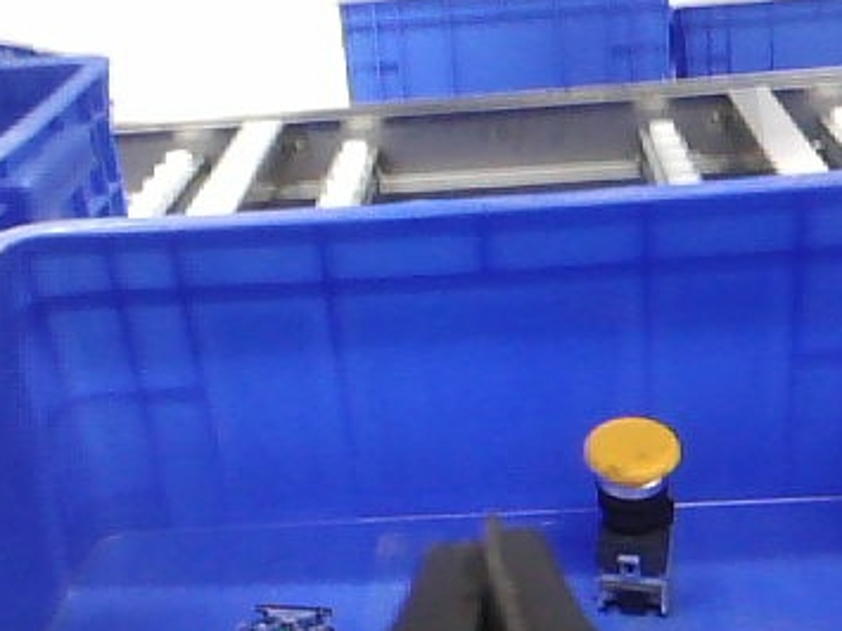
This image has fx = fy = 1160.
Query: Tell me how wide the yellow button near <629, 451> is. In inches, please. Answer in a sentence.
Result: A grasp on the yellow button near <629, 451> requires a jaw opening of about 1.4 inches.
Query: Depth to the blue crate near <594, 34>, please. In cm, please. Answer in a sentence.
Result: Looking through the camera, the blue crate near <594, 34> is about 150.6 centimeters away.
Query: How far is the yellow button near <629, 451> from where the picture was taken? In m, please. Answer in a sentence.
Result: The yellow button near <629, 451> is at a depth of 0.466 meters.
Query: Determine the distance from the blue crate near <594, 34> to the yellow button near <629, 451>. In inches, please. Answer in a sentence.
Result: From the blue crate near <594, 34> to the yellow button near <629, 451> it is 44.2 inches.
